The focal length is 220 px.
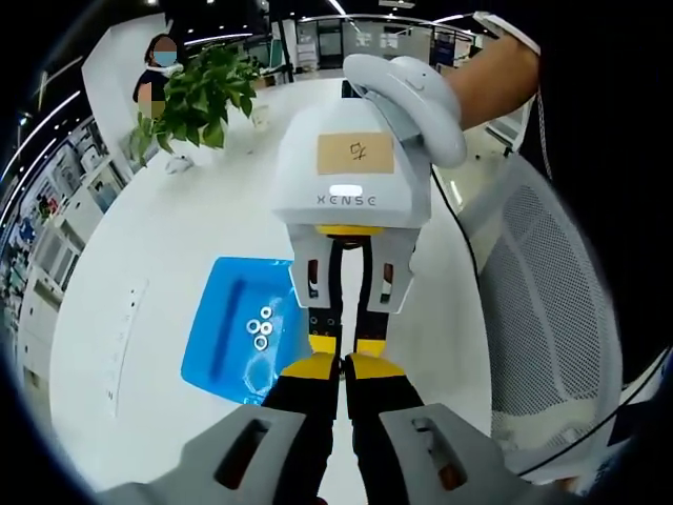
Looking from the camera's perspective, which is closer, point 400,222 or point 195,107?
point 400,222

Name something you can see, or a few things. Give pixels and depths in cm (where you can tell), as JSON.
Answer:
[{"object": "mesh chair", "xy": [536, 317]}, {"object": "container", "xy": [223, 317], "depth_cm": 26.1}]

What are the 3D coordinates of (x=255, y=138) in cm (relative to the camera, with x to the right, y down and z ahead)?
(-27.7, -36.5, 60.4)

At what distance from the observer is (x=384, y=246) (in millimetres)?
140

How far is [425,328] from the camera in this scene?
0.250 metres

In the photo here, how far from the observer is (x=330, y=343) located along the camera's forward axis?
0.501 feet

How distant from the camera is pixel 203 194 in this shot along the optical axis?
44.7cm

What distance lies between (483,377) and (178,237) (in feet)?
1.868

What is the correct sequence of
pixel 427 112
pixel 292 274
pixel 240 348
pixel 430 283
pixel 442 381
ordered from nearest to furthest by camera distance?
pixel 427 112 → pixel 292 274 → pixel 442 381 → pixel 240 348 → pixel 430 283

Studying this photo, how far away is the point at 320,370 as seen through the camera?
0.302ft

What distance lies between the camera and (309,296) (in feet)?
0.499

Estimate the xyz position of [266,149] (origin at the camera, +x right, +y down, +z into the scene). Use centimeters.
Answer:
(-20.6, -28.2, 54.0)

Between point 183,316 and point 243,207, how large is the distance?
9.19 inches

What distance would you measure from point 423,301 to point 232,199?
40.7 cm

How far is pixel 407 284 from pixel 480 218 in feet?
0.901

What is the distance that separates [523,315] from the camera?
0.731 ft

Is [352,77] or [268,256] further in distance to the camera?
[268,256]

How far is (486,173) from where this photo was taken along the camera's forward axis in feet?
5.459
